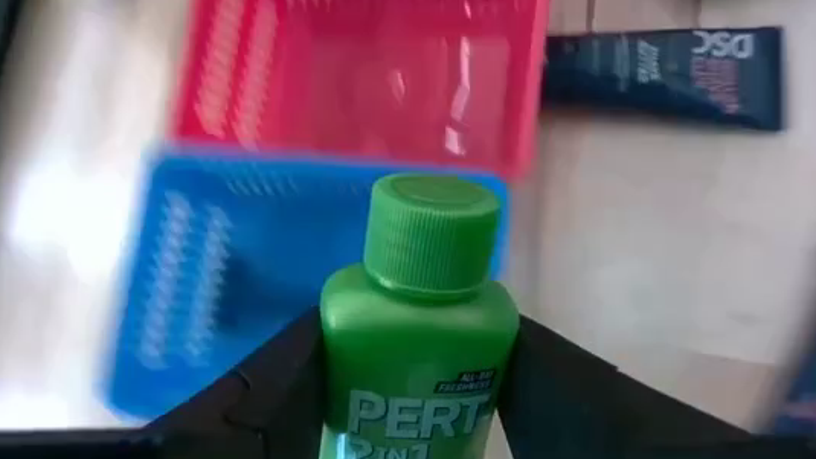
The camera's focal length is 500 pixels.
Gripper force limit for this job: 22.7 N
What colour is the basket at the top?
The basket at the top is pinkish red.
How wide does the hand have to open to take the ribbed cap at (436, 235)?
0.9 inches
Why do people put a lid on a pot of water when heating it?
A lid traps heat and steam, so the water boils faster and uses less energy.
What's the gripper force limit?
22.7 N
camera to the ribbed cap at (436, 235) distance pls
3.2 inches
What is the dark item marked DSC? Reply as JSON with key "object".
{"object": "tube"}
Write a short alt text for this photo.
A gripper holds a small toiletry bottle above two plastic baskets, with a dark tube lying nearby.
